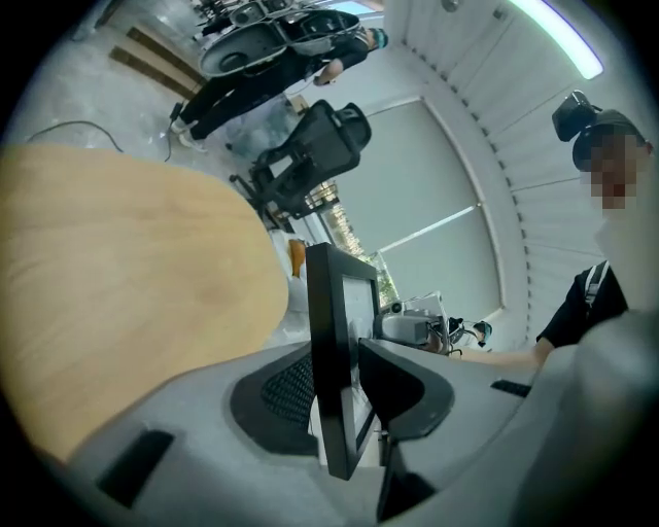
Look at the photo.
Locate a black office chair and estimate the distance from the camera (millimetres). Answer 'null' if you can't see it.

(309, 154), 865 millimeters

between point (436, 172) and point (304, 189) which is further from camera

Point (436, 172)

